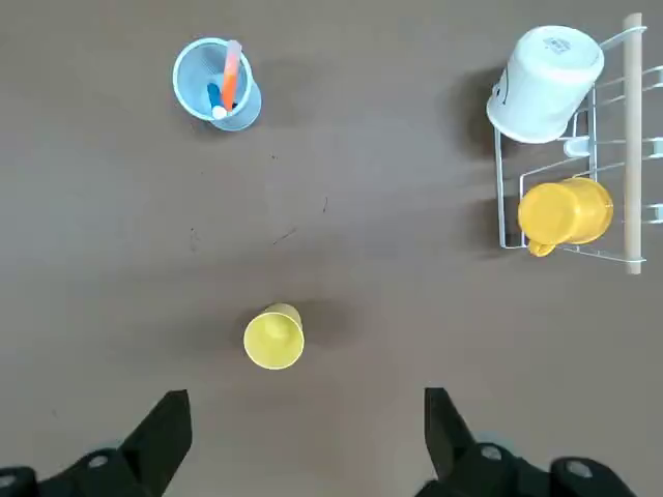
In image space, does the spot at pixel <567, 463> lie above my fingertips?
No.

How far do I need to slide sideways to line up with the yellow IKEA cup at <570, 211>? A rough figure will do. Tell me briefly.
Looks like 248 millimetres right.

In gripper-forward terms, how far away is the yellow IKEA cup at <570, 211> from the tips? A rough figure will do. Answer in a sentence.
I'd say 258 millimetres.

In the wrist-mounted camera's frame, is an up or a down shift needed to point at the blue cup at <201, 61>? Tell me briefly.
Up, as the camera sees it.

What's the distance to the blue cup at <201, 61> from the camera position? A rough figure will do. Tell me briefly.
Approximately 473 millimetres.

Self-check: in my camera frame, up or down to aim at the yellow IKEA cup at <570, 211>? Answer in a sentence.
It has to go up to point at the yellow IKEA cup at <570, 211>.

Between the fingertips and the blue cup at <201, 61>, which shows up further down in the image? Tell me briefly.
In the image, the fingertips appear further down.

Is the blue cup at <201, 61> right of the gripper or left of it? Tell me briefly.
Left, judging by the image.

